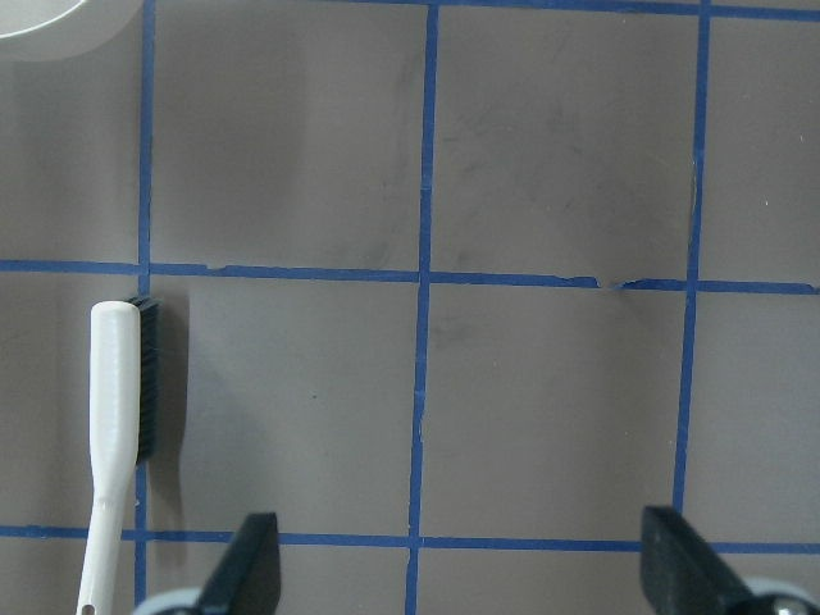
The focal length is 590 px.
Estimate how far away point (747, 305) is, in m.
0.52
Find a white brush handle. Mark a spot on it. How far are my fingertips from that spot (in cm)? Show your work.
Where the fingertips would meet: pixel (457, 526), depth ≈ 16.0 cm
White brush handle: pixel (115, 319), depth ≈ 46.2 cm
Ahead = object depth − fingertip depth = 46.2 − 16.0 = 30.2 cm
Right of the fingertips ≈ -24.6 cm
Down from the fingertips ≈ -4.7 cm
Straight-line distance = √(ahead² + right² + down²) = √(30.2² + (-24.6)² + (-4.7)²) = 39.2 cm
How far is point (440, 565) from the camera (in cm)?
53.3
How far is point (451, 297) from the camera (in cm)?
51.8
